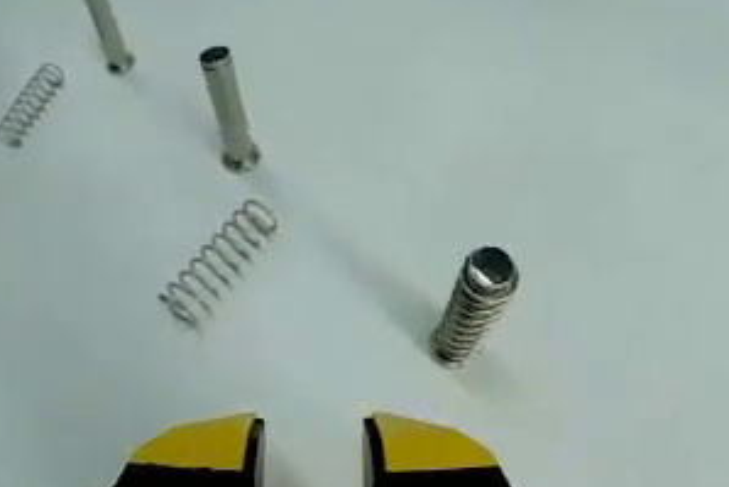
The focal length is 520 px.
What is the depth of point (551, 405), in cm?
14.7
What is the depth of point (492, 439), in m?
0.144
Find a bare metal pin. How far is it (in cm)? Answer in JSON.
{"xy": [238, 152], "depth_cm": 21.5}
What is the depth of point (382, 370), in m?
0.163
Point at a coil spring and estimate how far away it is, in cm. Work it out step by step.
Pixel: (211, 275)
Endpoints: (174, 316), (270, 211)
Span in the image = sqrt((270 - 174)^2 + (316 - 211)^2) = 142 px
Actual span: about 5.6 cm
Depth = focal length * actual span / span in the image = 520 * 5.6 / 142 = 20.5 cm
